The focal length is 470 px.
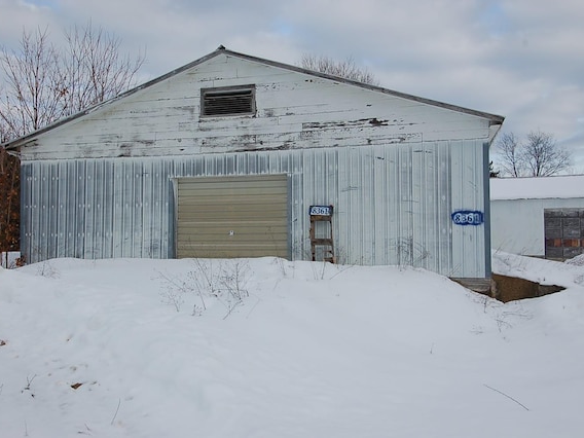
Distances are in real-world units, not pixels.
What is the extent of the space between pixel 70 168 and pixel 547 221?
18229 mm

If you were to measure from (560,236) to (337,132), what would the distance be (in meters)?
14.2

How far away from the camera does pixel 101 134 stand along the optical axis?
11184mm

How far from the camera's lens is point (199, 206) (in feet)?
35.5

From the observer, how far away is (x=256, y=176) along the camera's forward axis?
34.6 feet

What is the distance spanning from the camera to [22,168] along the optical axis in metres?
11.6

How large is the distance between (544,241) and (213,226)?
15280mm

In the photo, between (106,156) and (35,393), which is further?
(106,156)

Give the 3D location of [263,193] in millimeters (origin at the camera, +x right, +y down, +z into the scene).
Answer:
(-633, -562, 10551)

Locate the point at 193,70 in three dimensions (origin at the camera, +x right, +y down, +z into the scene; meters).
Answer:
(-2.23, -3.37, 10.69)

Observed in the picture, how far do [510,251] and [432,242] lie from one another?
12.4m

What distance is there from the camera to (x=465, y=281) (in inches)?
368

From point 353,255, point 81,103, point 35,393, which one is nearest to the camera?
point 35,393

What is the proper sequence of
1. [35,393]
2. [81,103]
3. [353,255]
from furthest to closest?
[81,103] → [353,255] → [35,393]

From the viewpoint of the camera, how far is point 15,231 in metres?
14.9

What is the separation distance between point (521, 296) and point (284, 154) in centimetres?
613

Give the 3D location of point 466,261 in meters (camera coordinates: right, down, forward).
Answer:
(3.42, 0.84, 9.39)

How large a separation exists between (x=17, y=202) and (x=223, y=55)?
9156 millimetres

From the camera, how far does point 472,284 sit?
9.31 metres

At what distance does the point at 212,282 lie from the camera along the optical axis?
7859 millimetres

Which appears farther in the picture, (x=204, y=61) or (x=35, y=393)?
(x=204, y=61)

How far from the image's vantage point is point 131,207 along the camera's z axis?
36.0 feet

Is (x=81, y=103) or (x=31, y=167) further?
(x=81, y=103)
